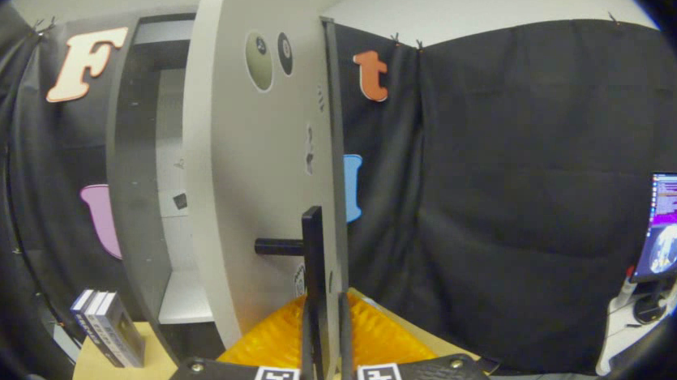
Prompt: Out of the pale shelf seen at column 185, row 300 and the surface at column 459, row 176, which is closer in?
Response: pale shelf seen at column 185, row 300

Prompt: How far would I have to move to get from the pale shelf seen at column 185, row 300 to the grey cabinet seen at column 132, row 158 in a straight line, in cm? Round it. Digits only.
Response: 33

Prompt: The grey cabinet seen at column 132, row 158 vs the surface at column 515, row 325: is the first one nearer the camera?
Response: Yep

Prompt: How far do you reckon the surface at column 466, row 180 is from the surface at column 515, row 325, in cm? Round it. Digits only.
Response: 86

